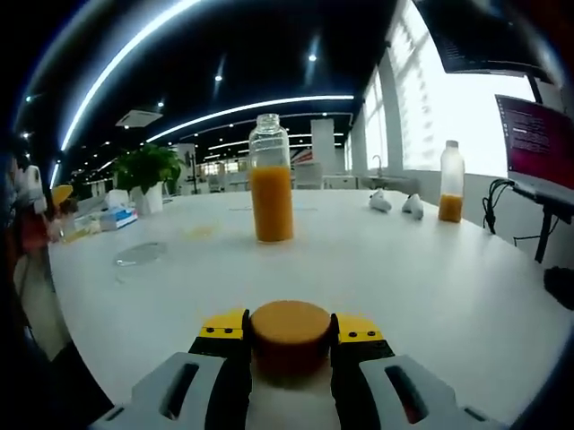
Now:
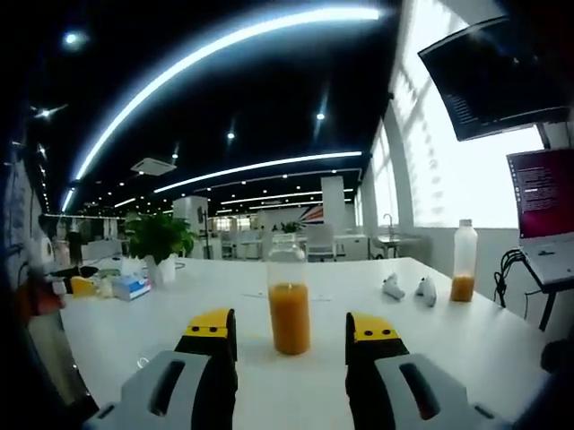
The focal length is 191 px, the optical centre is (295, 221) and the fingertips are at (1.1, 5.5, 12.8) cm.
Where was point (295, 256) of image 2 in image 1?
[276, 142]
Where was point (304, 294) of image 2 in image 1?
[286, 173]
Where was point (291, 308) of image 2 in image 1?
[271, 184]
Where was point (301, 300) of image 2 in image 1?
[283, 179]
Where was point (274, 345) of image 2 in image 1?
[256, 236]
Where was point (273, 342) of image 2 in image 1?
[255, 235]
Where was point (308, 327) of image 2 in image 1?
[291, 212]
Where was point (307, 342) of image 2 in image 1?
[290, 229]
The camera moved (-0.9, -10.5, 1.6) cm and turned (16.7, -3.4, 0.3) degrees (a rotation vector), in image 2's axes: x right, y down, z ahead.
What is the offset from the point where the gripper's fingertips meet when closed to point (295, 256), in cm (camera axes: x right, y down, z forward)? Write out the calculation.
Match in image 1: (276, 142)
Lens distortion: too large to triangulate
Estimated depth ≈ 28.0 cm
Right of the camera = (x - centre x) * depth / focal length = (295 - 295) * 28.0 / 191 = 0.0 cm
Down from the camera = (y - centre y) * depth / focal length = (256 - 221) * 28.0 / 191 = 5.1 cm
From the fingertips = (right, down, depth) - fingertips = (0.0, 5.1, 28.0) - (1.1, 5.5, 12.8) = (-1.1, -0.4, 15.2) cm
Between the fingers? no
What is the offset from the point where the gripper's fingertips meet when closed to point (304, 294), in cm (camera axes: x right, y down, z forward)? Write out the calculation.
Match in image 1: (286, 173)
Lens distortion: too large to triangulate
Estimated depth ≈ 28.2 cm
Right of the camera ≈ 1.4 cm
Down from the camera ≈ 11.3 cm
From the fingertips = (right, down, depth) - fingertips = (1.4, 11.3, 28.2) - (1.1, 5.5, 12.8) = (0.3, 5.8, 15.4) cm
Between the fingers? no
